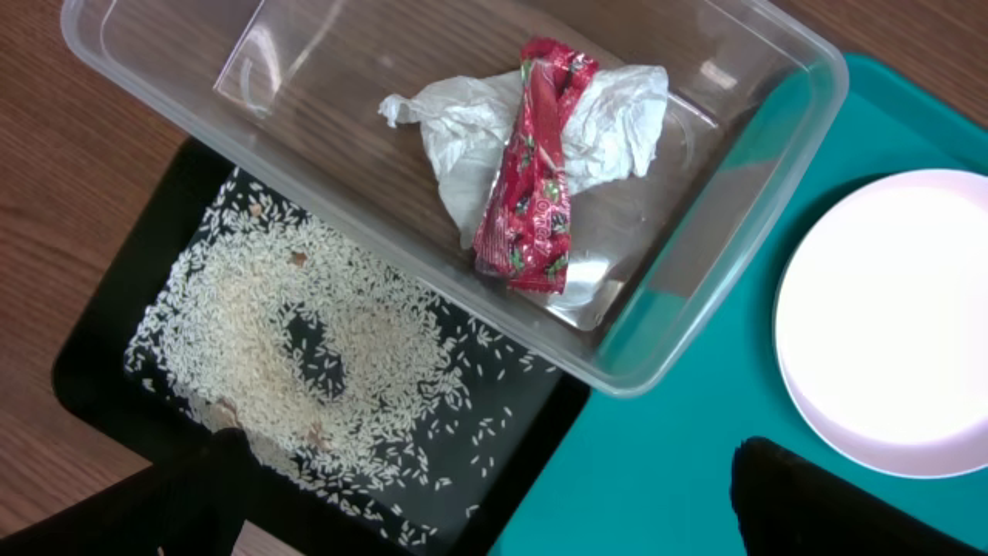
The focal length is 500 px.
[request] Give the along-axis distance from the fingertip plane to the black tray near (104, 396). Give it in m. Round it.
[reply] 0.17 m.
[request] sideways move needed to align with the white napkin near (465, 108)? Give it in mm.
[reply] Left: 16 mm.
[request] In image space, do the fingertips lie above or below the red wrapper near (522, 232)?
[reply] Below.
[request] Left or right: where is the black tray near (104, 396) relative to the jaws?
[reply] Left.
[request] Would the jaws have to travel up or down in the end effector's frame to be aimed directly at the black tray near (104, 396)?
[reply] Down.
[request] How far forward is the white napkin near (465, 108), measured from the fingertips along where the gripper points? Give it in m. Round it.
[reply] 0.20 m.
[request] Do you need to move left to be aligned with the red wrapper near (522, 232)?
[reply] No.
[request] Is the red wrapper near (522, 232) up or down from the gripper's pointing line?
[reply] Down.
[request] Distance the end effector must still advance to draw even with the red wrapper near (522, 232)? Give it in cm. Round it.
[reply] 18 cm.
